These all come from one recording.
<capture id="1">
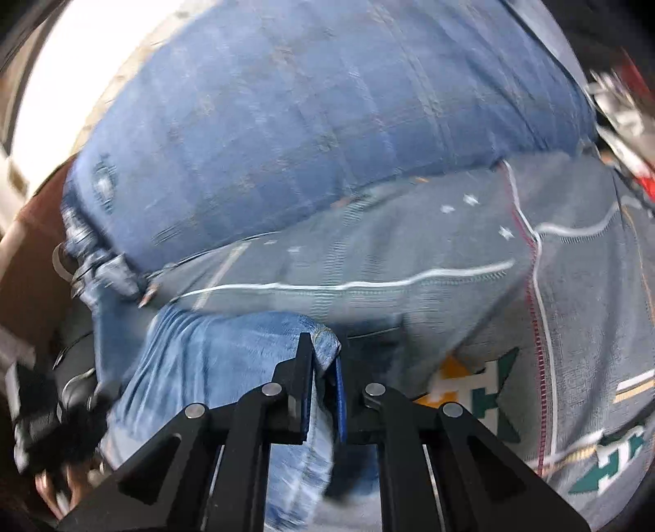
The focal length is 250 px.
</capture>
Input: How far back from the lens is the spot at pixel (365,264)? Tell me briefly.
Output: The spot at pixel (365,264) sits about 10.0 inches away.
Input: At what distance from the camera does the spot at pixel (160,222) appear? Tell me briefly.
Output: That's 17.2 inches.
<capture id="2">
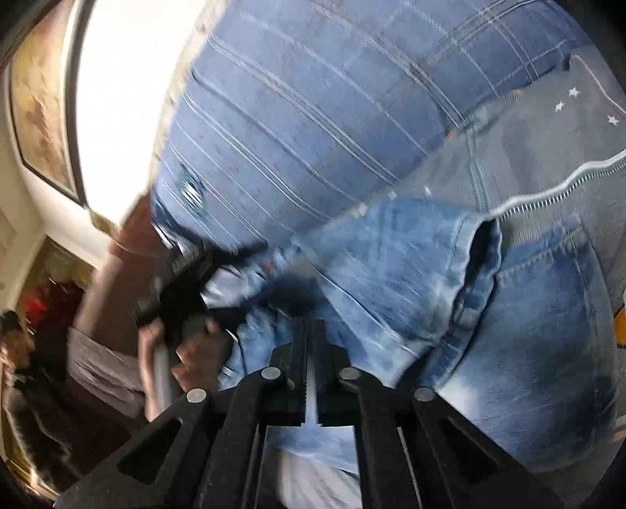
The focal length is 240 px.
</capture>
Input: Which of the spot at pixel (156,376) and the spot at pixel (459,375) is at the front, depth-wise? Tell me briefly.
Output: Looks like the spot at pixel (459,375).
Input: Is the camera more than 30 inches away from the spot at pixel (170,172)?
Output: Nope.
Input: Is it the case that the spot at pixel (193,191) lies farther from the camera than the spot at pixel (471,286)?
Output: Yep.
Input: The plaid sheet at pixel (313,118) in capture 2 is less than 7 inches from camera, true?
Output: Nope.
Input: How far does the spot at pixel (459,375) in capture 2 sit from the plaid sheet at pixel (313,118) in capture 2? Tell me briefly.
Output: 14.4 inches
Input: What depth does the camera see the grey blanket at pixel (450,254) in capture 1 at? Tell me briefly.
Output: Depth: 8.4 inches.
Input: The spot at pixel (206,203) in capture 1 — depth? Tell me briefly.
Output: About 15.6 inches.
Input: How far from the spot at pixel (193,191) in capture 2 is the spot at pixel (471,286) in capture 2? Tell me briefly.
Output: About 24.5 inches apart.
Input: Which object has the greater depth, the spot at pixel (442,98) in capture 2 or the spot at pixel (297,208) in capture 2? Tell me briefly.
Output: The spot at pixel (297,208) in capture 2 lies farther out.
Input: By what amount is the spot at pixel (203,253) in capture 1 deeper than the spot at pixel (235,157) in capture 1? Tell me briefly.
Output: Looks like 5.3 inches.
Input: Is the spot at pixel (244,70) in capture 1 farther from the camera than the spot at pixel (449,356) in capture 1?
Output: Yep.
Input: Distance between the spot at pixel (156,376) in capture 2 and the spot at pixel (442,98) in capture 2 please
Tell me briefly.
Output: Roughly 18.1 inches in a straight line.
